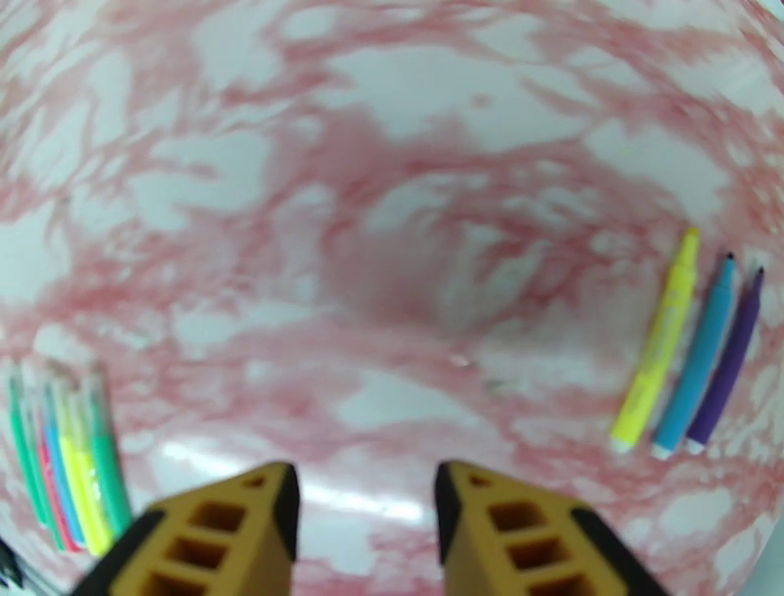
Operator: Is the yellow pen at (x=656, y=343) most distant from the right or left edge of the photo?
Robot: left
Operator: Which side of the frame, right or left, is free of the blue pen at (x=696, y=360)?
Robot: left
